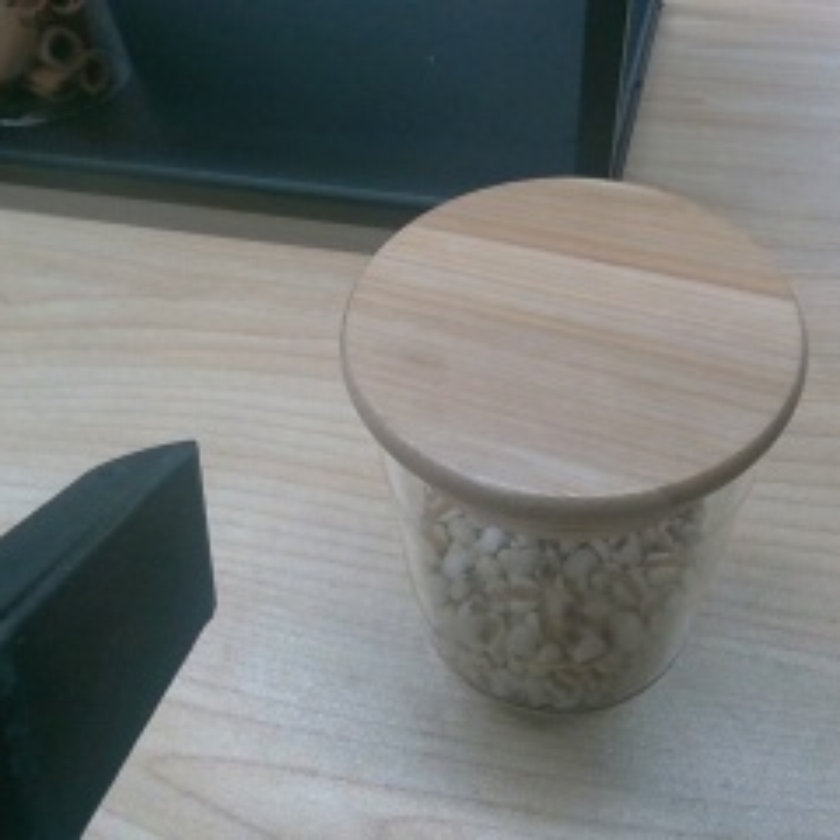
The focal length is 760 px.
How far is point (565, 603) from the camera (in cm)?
11.2
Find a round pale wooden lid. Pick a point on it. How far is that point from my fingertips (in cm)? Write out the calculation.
Where the fingertips would meet: at (546, 465), depth ≈ 11.2 cm
Round pale wooden lid: at (575, 337), depth ≈ 10.4 cm
Ahead = object depth - fingertip depth = 10.4 - 11.2 = -0.8 cm
Right of the fingertips ≈ 0.3 cm
Down from the fingertips ≈ -1.8 cm
Total distance = √(ahead² + right² + down²) = √((-0.8)² + 0.3² + (-1.8)²) = 2.0 cm
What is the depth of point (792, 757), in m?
0.146
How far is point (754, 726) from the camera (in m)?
0.150
